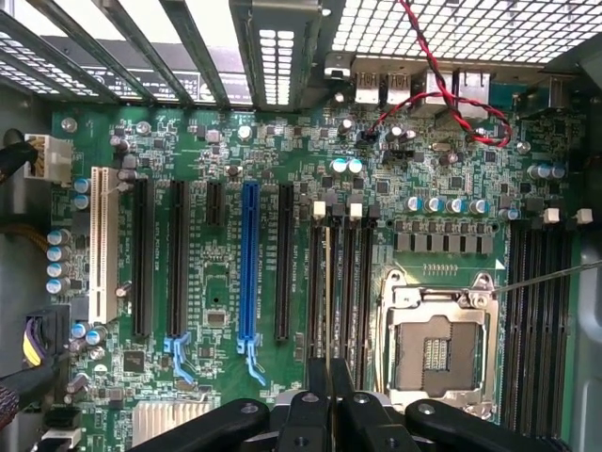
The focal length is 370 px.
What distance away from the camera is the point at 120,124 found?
0.700ft

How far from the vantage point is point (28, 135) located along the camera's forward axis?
188 mm

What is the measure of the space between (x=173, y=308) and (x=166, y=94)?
123 mm

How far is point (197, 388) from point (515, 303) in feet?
0.66

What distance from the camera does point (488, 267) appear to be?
229 millimetres

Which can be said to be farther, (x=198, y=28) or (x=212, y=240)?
(x=212, y=240)

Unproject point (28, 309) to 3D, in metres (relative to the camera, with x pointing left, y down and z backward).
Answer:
(0.150, 0.044, -0.203)

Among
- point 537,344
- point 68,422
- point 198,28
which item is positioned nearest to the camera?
point 198,28

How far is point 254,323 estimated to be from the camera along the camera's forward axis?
0.22 m

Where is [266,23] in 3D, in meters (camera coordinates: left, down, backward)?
(0.011, -0.067, -0.119)

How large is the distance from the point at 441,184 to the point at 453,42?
8.3 cm

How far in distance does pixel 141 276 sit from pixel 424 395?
184 mm

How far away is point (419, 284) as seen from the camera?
0.23 meters

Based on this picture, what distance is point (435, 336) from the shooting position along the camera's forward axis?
8.92 inches

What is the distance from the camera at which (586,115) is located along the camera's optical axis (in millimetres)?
230

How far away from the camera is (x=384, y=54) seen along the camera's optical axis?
0.606 ft

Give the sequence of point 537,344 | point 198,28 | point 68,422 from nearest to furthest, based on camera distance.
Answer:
point 198,28
point 68,422
point 537,344

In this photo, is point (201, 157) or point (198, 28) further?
point (201, 157)

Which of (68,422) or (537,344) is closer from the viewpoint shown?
(68,422)

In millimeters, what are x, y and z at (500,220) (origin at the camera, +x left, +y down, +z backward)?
(-125, -6, -229)

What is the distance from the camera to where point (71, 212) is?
0.21 metres

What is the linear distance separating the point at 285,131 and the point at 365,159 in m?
0.05

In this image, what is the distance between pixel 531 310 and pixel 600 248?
56mm
